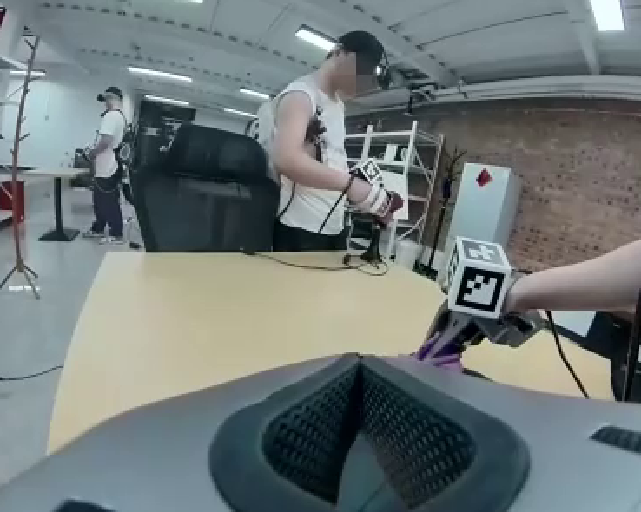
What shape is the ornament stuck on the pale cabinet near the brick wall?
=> It is diamond-shaped.
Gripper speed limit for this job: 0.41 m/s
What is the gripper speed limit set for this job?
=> 0.41 m/s
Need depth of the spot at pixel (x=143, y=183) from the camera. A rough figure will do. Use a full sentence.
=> The distance between the lens and the spot at pixel (x=143, y=183) is 71 centimeters.
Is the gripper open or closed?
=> It can't be told for certain, because no clear gripper jaws are visible at the camera's edge.
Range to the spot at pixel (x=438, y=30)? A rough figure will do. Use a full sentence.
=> The camera is separated from the spot at pixel (x=438, y=30) by 203 centimeters.
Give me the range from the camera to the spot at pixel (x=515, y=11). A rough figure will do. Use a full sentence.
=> Looking through the camera, the spot at pixel (x=515, y=11) is about 132 centimeters away.
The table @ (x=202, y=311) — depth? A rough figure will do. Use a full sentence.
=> The image puts the table @ (x=202, y=311) at a depth of 52 centimeters.
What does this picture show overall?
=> It shows an indoor workspace with a light wood-coloured table, a person in a sleeveless white top and dark cap standing behind it, another person farther back, and an arm wearing a device with a black-and-white marker reaching in from the right.
